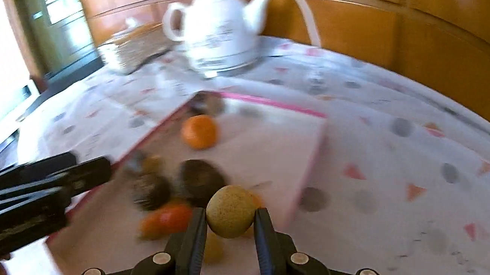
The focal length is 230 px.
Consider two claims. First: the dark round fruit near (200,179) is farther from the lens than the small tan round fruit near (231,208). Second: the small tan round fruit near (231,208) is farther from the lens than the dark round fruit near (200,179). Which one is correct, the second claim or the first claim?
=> the first claim
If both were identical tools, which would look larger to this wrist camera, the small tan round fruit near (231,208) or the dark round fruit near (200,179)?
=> the small tan round fruit
